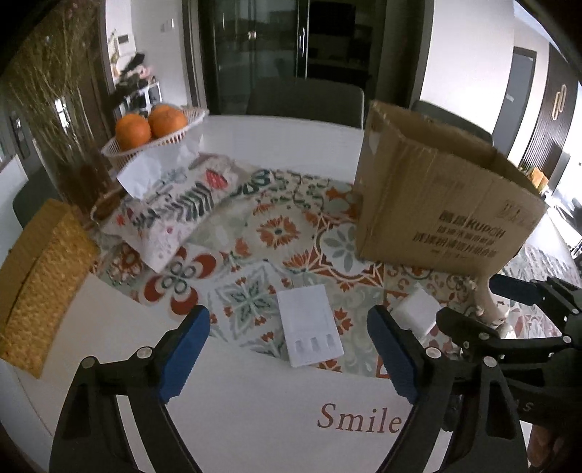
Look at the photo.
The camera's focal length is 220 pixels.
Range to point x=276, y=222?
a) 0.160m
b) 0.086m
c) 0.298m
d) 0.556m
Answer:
c
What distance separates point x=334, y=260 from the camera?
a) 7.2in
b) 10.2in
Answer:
b
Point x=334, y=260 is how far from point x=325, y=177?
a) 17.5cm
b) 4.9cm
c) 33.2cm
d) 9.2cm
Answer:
a
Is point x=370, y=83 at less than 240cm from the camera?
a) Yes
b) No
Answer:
a
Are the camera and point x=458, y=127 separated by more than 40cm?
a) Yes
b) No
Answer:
a
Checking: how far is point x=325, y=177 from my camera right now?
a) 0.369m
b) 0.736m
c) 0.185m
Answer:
a
